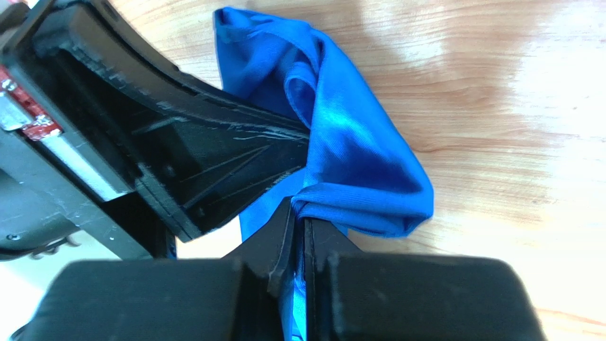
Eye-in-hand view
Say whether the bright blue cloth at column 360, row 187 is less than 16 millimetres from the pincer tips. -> no
